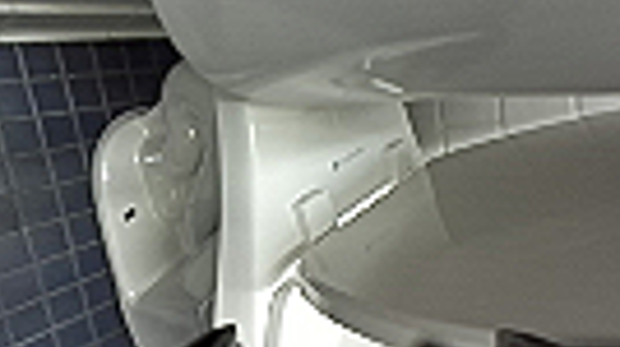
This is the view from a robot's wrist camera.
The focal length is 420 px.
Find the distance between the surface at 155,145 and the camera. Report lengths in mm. 672 mm, roughly.
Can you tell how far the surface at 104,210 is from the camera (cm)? Estimated at 64 cm.
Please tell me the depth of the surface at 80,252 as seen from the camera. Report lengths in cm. The depth is 63 cm.
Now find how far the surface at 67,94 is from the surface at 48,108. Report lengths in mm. It's about 36 mm.
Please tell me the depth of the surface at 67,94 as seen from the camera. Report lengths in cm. Looks like 62 cm.
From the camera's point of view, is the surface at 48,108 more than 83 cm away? no
